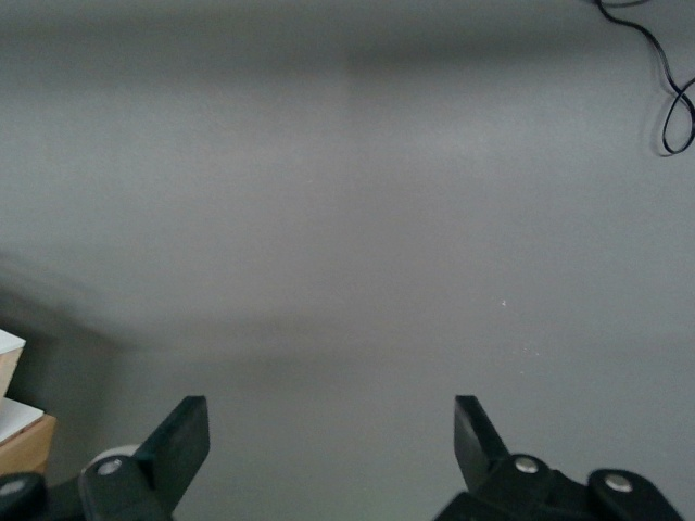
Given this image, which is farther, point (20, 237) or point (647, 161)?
point (20, 237)

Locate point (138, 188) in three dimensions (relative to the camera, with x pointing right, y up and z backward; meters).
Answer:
(-0.295, 0.103, -0.582)

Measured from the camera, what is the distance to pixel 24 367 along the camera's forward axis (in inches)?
25.36

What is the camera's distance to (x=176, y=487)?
0.413 ft

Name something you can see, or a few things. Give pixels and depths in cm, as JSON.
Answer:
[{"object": "cabinet", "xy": [20, 434], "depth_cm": 60.0}]

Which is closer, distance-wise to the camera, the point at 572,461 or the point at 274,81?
the point at 274,81

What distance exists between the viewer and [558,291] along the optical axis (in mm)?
559

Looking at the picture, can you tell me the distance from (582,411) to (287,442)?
42.7 cm

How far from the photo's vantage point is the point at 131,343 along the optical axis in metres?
0.62

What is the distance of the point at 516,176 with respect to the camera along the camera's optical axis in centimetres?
53.8

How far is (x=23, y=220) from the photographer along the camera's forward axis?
0.60 metres

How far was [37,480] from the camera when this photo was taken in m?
0.10

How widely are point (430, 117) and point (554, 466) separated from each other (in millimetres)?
521

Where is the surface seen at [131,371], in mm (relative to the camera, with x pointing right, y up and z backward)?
(-330, -166, -630)

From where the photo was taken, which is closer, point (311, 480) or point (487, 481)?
point (487, 481)

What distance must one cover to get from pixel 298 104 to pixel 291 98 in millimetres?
12

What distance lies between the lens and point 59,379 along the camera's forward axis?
642 millimetres

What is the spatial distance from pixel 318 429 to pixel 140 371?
282mm
